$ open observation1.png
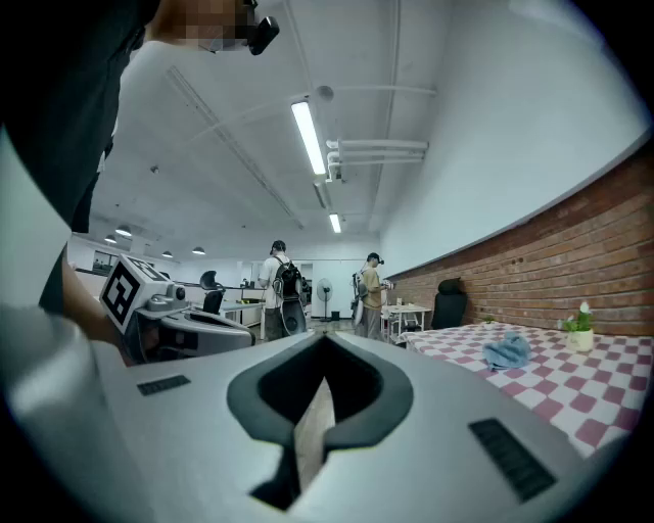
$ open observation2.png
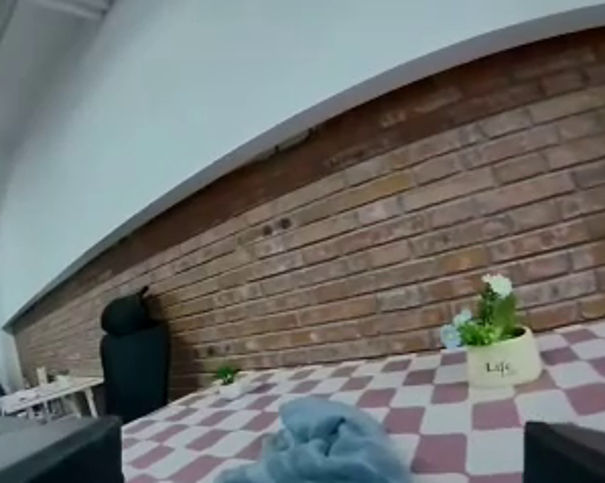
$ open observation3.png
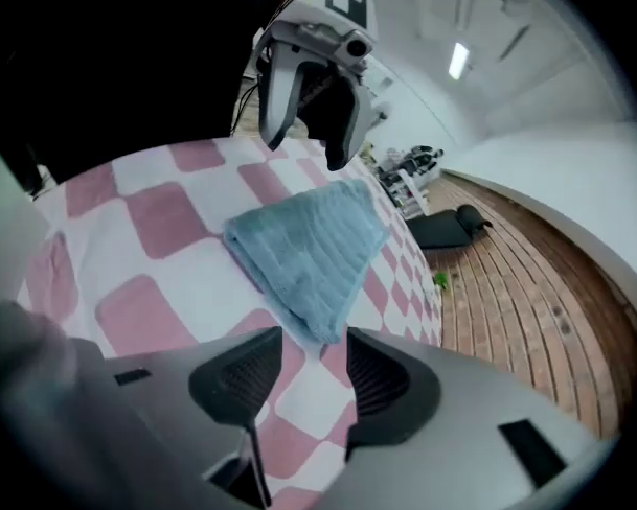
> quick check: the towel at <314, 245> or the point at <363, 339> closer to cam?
The point at <363, 339> is nearer the lens.
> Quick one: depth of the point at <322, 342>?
Roughly 0.6 feet from the viewpoint.
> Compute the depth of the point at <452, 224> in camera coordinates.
I'd estimate 2.8 feet.
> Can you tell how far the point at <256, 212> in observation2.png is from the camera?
Its depth is about 3.3 feet.
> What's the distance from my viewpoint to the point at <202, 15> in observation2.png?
3.2 feet from the camera.
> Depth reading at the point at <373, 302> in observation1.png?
The point at <373, 302> in observation1.png sits about 7.1 feet away.
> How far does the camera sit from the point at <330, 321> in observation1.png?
Depth: 15.6 feet.
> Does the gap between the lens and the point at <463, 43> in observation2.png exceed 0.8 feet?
Yes
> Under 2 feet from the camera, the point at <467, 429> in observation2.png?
Yes
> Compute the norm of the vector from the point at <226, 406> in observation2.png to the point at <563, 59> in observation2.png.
Roughly 4.0 feet.
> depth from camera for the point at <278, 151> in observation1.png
Looks like 7.6 feet.
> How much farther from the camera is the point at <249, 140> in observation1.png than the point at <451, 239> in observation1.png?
by 2.1 feet
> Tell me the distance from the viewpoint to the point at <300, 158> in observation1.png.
Roughly 8.3 feet from the viewpoint.
